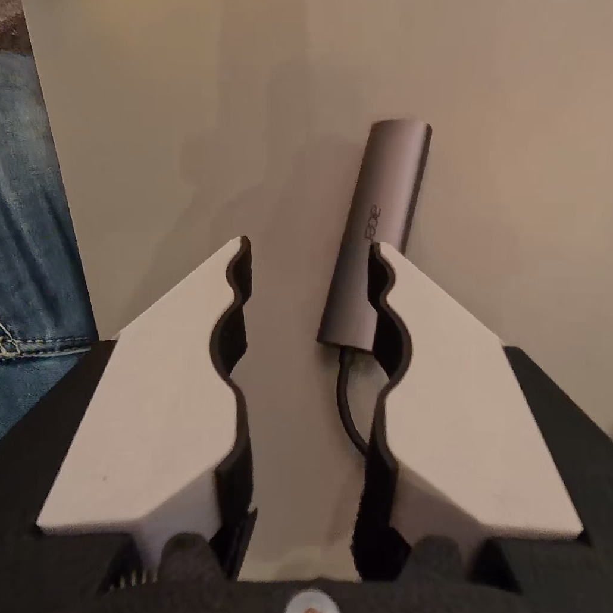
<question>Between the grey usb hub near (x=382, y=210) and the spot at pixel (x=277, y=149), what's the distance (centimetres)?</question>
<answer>It comes to 7.6 cm.</answer>
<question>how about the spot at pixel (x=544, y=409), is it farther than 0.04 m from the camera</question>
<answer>Yes.</answer>
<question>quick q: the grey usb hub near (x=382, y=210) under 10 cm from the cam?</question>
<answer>No.</answer>
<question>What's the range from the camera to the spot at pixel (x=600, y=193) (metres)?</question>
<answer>I'd say 0.205 m.</answer>
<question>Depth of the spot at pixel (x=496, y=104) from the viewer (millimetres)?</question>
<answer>It's about 227 mm away.</answer>
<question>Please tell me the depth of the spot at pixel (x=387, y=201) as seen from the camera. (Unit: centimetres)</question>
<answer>I'd estimate 21.0 cm.</answer>
